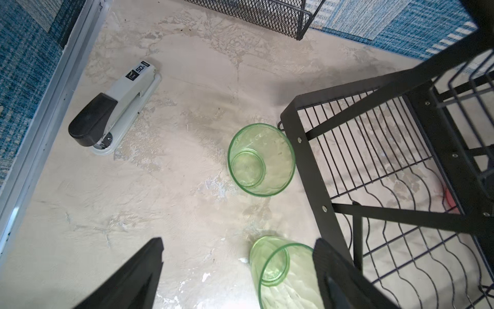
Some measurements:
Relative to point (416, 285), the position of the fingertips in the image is higher.
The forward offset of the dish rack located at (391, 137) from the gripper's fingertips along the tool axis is 251 millimeters.
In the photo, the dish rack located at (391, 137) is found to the right of the gripper.
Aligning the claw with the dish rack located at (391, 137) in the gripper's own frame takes 303 millimeters to the right and 45 millimeters down.
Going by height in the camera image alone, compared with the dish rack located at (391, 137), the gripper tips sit lower.
